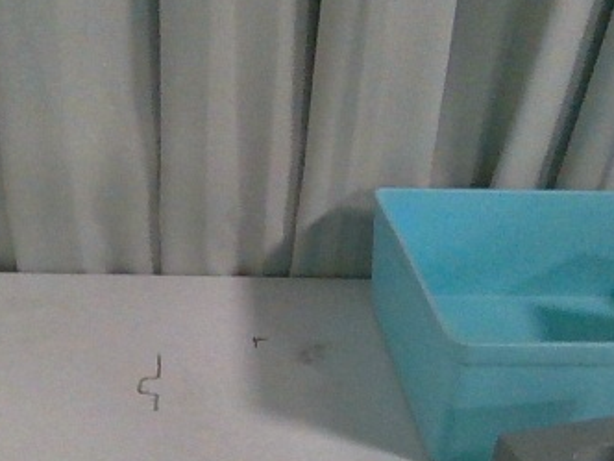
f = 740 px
The distance from the camera to the point at 63,108 comes out to 58.6 cm.
Behind the point at 137,426, at a greater camera distance, sits the point at 252,299, by 16.1 cm.
The point at 56,424 sits 48.3 cm from the camera.
The camera is separated from the point at 280,99 by 60.3 cm.
The distance from the camera to the point at 537,411 comes out to 45.5 cm.
The distance from the camera to the point at 12,439 comes out to 46.6 cm.
Between the point at 63,108 and the point at 56,424, the distance is 25.4 cm.
